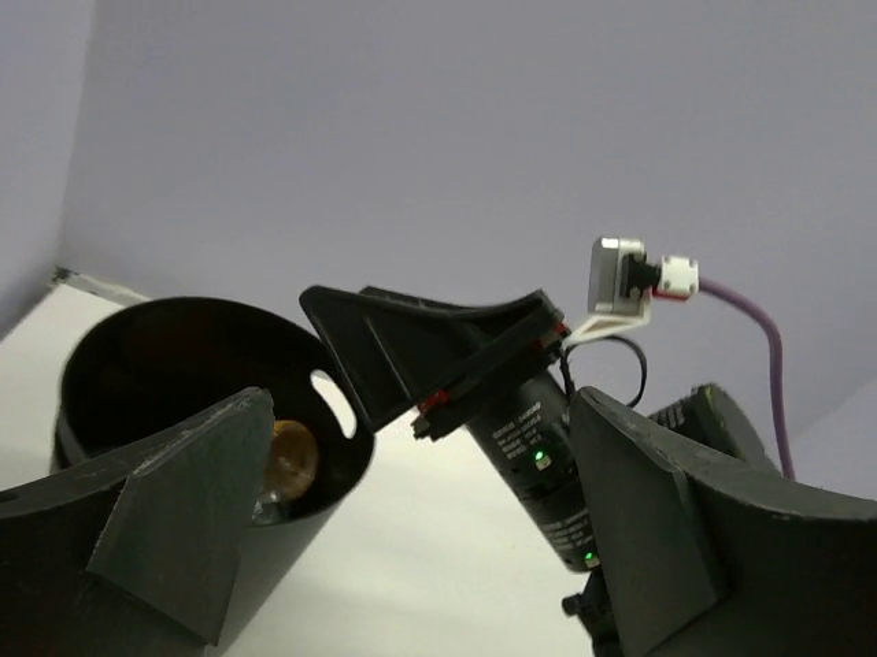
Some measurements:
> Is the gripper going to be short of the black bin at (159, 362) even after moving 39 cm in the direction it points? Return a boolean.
false
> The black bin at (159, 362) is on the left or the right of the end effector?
left
